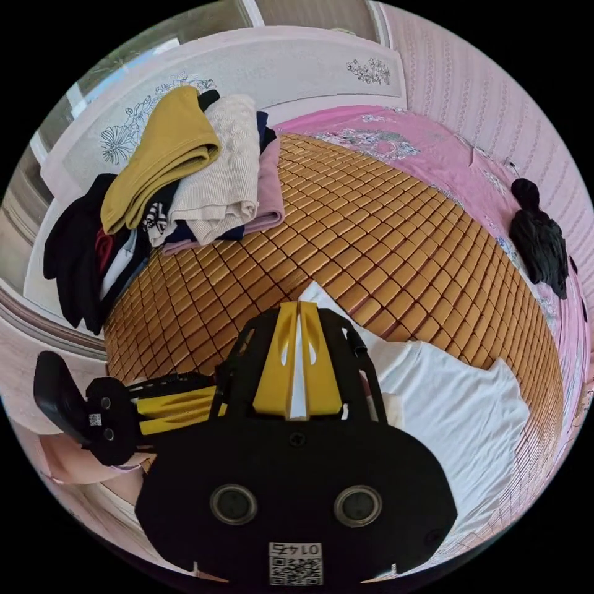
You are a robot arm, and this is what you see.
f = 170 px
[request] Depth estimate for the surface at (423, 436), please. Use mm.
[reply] about 125 mm
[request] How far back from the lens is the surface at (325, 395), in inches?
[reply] about 2.4 in
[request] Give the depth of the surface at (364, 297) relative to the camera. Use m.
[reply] about 0.192 m
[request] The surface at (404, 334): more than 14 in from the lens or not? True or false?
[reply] false
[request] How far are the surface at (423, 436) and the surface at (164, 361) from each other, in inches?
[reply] about 13.8 in
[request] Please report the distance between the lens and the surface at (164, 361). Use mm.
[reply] about 204 mm
